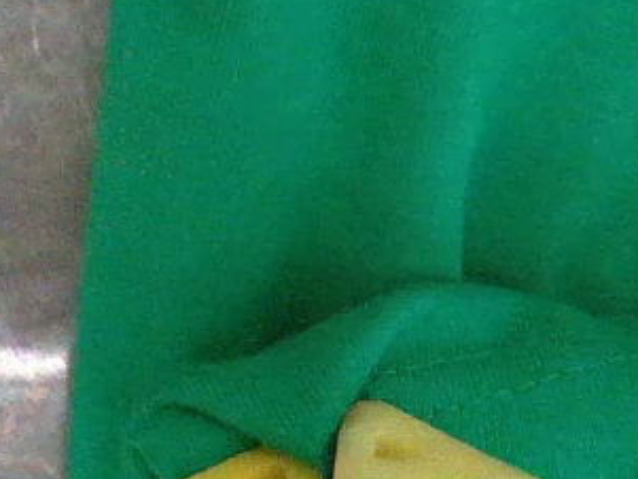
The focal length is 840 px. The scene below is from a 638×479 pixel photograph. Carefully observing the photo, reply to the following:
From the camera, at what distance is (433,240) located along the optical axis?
0.353 feet

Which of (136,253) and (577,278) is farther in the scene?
(577,278)

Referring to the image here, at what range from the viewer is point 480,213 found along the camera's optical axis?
0.113 m

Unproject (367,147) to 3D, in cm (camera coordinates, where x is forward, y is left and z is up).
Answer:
(10.2, -0.6, 1.1)

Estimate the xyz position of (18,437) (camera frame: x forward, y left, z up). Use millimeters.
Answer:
(113, 40, -26)

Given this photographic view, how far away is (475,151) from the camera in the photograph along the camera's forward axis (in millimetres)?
108

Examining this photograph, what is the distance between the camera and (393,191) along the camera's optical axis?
0.104 metres

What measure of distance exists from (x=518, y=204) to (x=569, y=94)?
0.016 m

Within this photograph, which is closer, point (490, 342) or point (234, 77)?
point (234, 77)

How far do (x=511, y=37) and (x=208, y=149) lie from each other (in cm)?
4.1

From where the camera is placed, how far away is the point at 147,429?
0.335ft

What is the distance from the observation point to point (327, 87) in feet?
0.321

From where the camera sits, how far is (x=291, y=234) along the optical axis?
0.342 ft

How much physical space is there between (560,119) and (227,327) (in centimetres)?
5.1

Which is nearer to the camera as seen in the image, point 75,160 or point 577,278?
point 75,160

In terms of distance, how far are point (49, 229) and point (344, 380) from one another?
0.130 feet

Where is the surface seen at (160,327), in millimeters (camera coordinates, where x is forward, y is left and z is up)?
(105, 20, -11)

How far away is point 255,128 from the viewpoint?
3.82 inches

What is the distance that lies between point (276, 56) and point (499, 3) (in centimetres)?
2.8

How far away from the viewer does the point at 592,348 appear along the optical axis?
0.118 metres
